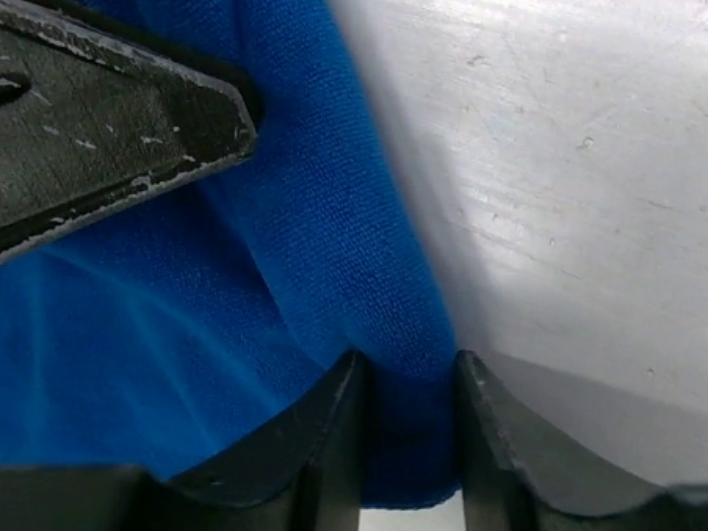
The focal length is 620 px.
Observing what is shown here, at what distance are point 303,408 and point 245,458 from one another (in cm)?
2.2

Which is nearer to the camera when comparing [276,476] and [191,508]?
[191,508]

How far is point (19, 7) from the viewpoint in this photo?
0.099 metres

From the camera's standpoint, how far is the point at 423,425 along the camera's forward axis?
14.4 centimetres

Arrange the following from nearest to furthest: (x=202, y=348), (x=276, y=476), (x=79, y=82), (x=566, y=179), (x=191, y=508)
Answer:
(x=191, y=508) → (x=276, y=476) → (x=79, y=82) → (x=566, y=179) → (x=202, y=348)

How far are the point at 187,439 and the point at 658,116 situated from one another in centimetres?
15.8

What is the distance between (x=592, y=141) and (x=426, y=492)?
3.55 inches

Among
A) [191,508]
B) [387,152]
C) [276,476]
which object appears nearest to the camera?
[191,508]

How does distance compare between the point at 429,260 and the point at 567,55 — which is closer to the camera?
the point at 567,55

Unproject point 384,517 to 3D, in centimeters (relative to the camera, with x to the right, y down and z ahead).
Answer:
(0.9, 7.3, 17.4)

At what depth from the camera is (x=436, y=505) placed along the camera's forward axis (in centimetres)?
16.3

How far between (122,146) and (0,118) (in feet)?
0.059

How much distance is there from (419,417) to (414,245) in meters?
0.040

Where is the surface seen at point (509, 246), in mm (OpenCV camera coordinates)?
(35, -4, 137)

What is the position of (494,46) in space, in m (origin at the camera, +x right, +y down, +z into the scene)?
(0.030, -0.046, 0.130)

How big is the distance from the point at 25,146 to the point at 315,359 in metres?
0.076

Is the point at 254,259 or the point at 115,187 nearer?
the point at 115,187

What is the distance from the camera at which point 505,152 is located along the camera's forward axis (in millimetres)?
133

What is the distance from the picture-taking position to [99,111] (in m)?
0.105

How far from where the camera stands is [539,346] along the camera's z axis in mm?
138

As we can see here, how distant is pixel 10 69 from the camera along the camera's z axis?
101mm

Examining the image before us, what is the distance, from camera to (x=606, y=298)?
127 mm

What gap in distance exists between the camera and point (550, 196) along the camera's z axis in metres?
0.129
